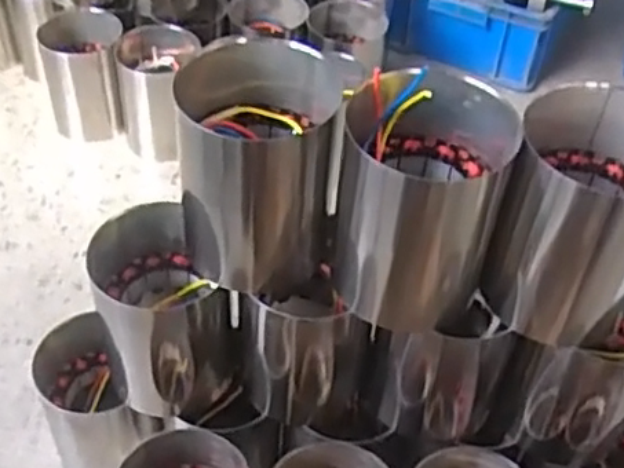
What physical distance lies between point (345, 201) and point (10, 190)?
0.714 meters

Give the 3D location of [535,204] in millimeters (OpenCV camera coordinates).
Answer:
(158, -21, 596)

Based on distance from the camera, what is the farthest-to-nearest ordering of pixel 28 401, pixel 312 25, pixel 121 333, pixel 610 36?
pixel 610 36 → pixel 312 25 → pixel 28 401 → pixel 121 333

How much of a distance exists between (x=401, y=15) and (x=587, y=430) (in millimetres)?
831

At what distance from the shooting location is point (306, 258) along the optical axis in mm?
678

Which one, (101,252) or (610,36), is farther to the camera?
(610,36)

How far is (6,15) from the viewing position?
1.298 meters

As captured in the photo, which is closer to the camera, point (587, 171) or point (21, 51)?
point (587, 171)

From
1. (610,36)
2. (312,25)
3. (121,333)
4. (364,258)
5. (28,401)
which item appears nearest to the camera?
(364,258)

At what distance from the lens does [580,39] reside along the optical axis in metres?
1.495

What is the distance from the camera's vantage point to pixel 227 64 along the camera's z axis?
2.038 ft

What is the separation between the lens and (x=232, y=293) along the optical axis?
2.356ft

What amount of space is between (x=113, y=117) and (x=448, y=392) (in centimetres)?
72.0

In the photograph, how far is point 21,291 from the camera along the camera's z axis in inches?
41.04

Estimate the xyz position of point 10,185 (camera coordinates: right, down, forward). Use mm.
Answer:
(-432, -70, 1183)

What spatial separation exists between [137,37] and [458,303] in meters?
0.713

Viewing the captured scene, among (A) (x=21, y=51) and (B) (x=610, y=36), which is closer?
(A) (x=21, y=51)

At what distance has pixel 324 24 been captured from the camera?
1298 millimetres

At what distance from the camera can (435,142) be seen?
0.657 metres

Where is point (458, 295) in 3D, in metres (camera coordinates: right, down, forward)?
(0.114, 0.048, 0.654)

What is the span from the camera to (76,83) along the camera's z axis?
121.4 cm

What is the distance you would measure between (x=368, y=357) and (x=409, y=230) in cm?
18.8

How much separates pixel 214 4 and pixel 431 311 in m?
0.771
